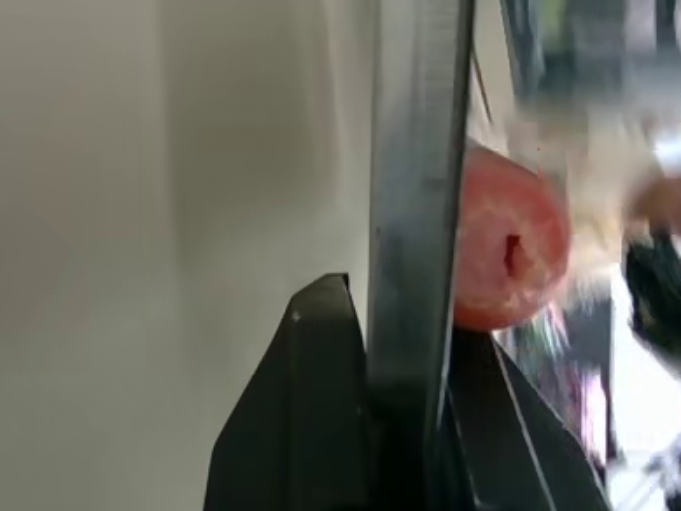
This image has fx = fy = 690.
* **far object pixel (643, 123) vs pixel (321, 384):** pixel (643, 123)
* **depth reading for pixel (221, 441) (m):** 0.07
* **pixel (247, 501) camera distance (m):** 0.06
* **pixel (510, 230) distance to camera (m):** 0.08
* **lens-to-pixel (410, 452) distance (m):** 0.06
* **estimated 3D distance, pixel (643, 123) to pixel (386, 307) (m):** 0.47
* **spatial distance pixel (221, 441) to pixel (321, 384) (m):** 0.01
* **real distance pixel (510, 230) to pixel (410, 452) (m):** 0.03
